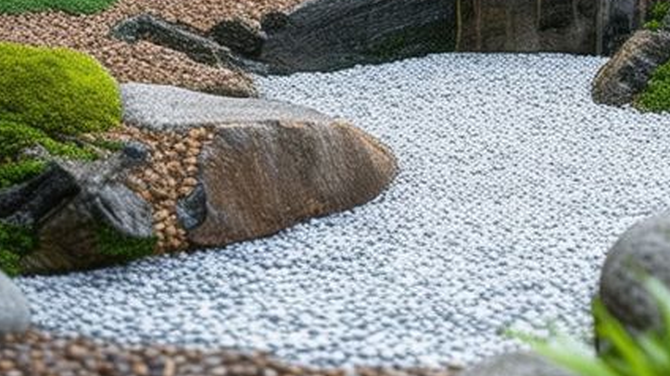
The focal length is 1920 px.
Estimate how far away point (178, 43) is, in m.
4.809
